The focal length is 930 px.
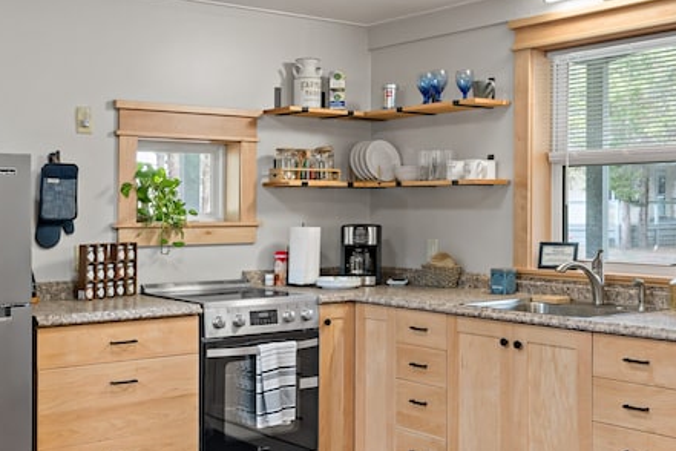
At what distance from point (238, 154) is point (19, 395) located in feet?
5.96

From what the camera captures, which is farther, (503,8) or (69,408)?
(503,8)

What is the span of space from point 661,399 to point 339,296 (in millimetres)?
1614

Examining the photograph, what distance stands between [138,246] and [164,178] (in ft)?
1.13

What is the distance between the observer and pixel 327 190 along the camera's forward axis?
202 inches

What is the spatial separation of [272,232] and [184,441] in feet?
4.56

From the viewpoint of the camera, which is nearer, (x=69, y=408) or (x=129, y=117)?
(x=69, y=408)

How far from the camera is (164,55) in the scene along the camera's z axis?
14.6 ft

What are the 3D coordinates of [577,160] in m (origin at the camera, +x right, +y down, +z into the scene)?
(1.11, -0.30, 4.35)

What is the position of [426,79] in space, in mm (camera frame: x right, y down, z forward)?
(442, -729, 4639)

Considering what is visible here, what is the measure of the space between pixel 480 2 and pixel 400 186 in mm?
1009

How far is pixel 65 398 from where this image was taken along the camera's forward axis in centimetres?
352

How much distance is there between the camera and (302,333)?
13.8ft

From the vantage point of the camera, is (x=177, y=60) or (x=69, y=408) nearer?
(x=69, y=408)

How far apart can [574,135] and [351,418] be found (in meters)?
1.68

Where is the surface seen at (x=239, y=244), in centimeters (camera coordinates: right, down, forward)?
(-50, 10, 475)

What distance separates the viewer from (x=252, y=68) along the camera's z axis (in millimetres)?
4764

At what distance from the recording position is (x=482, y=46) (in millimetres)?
4623

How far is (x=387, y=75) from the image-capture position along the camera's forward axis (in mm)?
5149

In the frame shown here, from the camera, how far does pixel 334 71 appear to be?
5.08 m

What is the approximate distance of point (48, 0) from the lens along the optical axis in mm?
4089
